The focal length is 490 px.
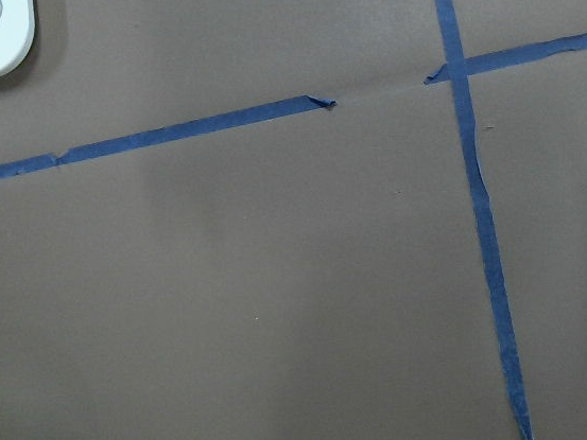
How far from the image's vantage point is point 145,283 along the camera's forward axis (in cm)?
33.0

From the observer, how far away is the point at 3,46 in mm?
341

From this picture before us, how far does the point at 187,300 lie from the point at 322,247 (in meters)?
0.096

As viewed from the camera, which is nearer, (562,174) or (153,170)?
(562,174)

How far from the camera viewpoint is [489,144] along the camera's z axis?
0.918 feet

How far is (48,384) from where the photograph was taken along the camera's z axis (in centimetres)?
34.7

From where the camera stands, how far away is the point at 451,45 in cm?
28.3

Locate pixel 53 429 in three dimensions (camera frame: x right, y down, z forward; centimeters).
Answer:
(-16.5, 14.4, 34.7)

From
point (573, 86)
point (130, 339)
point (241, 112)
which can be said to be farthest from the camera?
point (130, 339)

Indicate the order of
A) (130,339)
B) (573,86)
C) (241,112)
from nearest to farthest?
(573,86) → (241,112) → (130,339)

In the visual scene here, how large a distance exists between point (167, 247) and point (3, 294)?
0.422ft

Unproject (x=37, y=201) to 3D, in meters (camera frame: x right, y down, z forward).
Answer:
(-0.177, -0.013, 0.346)

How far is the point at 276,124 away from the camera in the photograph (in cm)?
30.8

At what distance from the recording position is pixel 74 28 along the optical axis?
0.338 metres

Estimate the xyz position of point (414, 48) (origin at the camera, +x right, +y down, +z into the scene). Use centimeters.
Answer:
(7.2, -10.3, 28.8)

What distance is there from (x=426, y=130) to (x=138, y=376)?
0.800ft

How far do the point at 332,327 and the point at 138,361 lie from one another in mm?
133

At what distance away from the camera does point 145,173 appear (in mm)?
328

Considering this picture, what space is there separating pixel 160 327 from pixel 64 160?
0.433 ft

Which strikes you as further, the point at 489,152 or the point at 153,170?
the point at 153,170

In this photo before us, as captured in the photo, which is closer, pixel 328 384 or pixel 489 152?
pixel 489 152

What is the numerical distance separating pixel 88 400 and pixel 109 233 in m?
0.114

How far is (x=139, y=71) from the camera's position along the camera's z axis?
32.8 cm
